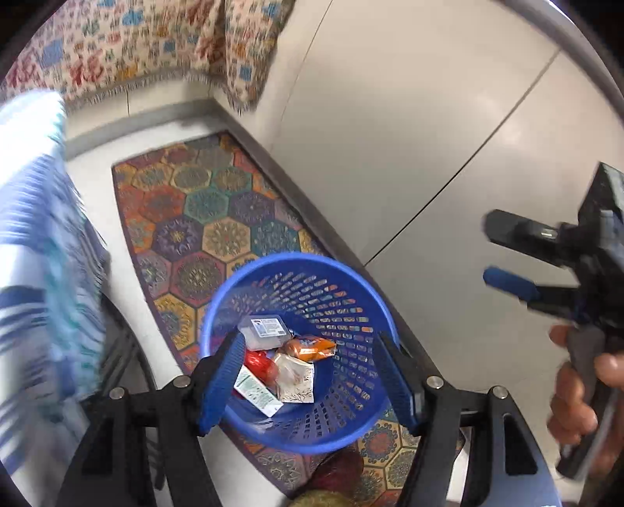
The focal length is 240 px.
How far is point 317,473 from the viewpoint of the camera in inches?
12.74

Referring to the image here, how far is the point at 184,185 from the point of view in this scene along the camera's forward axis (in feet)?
1.686

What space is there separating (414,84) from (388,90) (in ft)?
0.169

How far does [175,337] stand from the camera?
14.27 inches

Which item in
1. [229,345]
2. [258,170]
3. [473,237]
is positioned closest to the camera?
[229,345]

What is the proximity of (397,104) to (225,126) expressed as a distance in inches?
24.26

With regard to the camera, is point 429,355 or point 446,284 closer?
point 446,284

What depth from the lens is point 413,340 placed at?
0.536 metres

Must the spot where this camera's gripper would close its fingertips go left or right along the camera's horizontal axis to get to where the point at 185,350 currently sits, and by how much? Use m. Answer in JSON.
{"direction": "left", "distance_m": 0.216}

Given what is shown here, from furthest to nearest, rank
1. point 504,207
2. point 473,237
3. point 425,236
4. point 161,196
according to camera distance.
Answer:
point 161,196 > point 425,236 > point 473,237 > point 504,207

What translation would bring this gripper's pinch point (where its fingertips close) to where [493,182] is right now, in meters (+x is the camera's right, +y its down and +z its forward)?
(0.287, -0.167, 0.140)

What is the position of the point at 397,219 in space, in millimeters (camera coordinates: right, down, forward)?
(175, -95, 443)

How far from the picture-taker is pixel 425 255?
42.9cm

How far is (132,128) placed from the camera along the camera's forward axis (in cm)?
54.8

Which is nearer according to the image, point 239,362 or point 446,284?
point 239,362

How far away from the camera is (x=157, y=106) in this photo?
0.606 metres

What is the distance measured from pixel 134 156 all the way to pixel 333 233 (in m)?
0.613

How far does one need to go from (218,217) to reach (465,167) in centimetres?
50.1

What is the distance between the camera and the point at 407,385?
7.0 centimetres

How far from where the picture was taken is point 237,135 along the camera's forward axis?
0.693m

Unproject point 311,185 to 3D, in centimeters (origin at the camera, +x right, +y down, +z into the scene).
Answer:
(0.5, -20.5, 57.2)

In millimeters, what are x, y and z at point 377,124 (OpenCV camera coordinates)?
(126, -263, 369)

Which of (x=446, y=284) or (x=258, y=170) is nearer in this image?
(x=446, y=284)

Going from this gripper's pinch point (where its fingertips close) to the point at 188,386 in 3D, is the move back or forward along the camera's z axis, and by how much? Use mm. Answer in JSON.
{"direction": "back", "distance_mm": 63}

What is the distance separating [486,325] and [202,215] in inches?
25.72

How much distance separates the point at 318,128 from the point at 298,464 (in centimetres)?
68.7

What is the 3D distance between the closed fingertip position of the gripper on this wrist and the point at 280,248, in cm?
41.1
